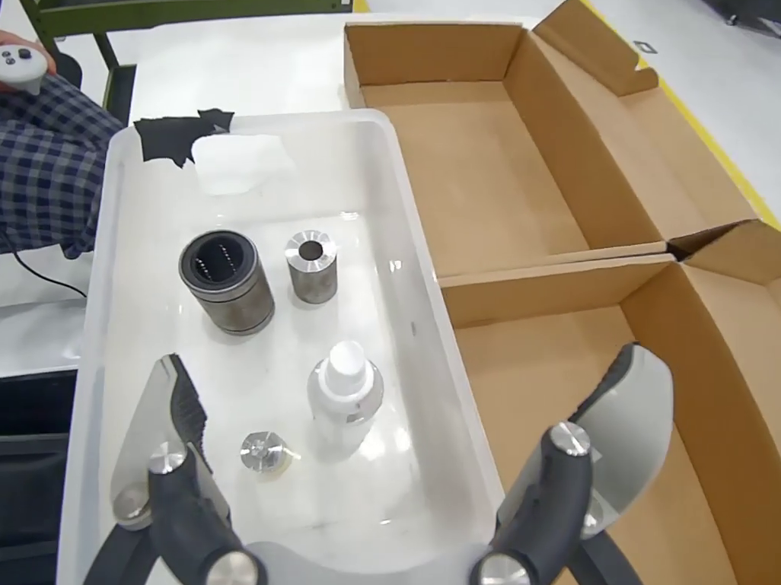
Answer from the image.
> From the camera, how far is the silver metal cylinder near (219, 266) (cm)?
26.9cm
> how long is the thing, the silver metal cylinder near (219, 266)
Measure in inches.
3.1in
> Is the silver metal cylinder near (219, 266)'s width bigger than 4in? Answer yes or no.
No
